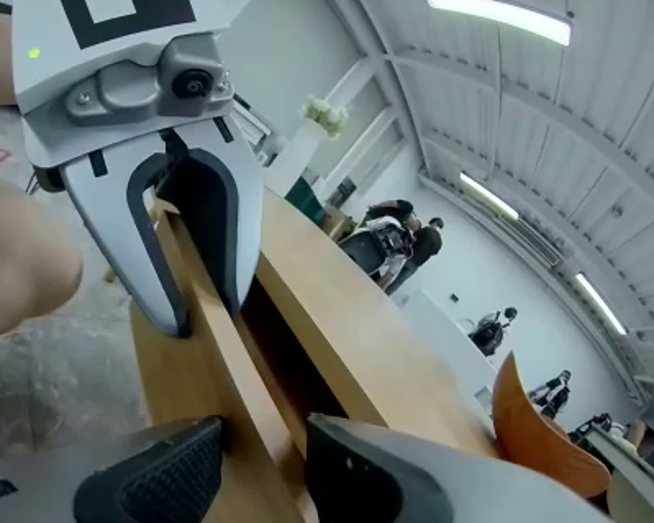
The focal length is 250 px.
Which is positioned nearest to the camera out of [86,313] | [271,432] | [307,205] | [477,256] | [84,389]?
[271,432]

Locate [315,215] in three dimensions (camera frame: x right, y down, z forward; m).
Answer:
(-0.133, -0.572, 3.119)

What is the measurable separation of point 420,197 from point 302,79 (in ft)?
11.743

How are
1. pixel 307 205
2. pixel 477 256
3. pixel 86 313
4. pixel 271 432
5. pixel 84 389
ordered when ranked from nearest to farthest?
pixel 271 432, pixel 84 389, pixel 86 313, pixel 307 205, pixel 477 256

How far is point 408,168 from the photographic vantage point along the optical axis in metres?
4.887

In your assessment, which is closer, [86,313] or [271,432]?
[271,432]

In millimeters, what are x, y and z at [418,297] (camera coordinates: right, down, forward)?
(597, 221, 1609)

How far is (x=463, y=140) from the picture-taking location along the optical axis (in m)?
3.763

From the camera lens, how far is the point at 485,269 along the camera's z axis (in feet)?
14.992

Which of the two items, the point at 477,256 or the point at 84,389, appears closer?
the point at 84,389

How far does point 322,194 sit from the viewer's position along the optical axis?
4061 millimetres

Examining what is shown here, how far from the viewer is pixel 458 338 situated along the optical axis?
143.2 centimetres

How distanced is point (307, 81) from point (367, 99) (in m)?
1.103

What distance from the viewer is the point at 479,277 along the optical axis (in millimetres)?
4591

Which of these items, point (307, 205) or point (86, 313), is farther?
point (307, 205)

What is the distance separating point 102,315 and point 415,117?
4.631 meters

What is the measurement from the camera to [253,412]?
8.7cm

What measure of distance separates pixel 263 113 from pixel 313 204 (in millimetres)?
1212

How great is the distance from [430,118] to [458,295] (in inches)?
123.62

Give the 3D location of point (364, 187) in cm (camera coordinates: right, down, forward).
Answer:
(70.5, -134.2, 461.7)

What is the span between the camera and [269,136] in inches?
114.66

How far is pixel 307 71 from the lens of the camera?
2.653 metres

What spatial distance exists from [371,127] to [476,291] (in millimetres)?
3414
